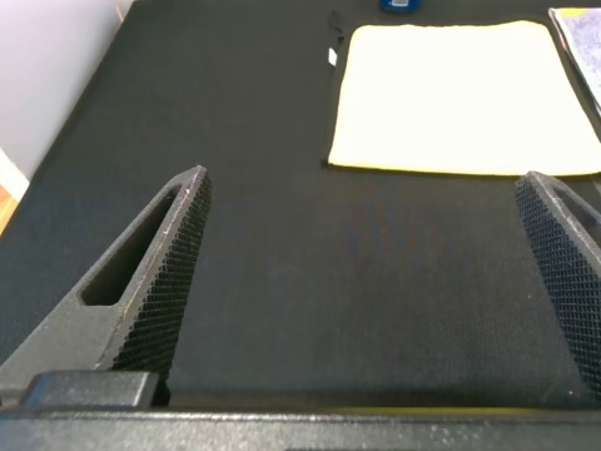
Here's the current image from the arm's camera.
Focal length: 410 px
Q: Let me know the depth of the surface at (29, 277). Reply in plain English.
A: Roughly 35.7cm from the viewpoint.
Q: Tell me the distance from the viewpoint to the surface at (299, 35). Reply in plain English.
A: Close to 59.9cm.
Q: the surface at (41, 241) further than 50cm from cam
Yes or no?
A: no
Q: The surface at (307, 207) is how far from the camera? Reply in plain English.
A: Around 39.3cm.
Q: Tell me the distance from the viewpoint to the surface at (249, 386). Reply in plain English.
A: About 29.5cm.
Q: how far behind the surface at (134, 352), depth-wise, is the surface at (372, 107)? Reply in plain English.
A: Roughly 40.0cm.
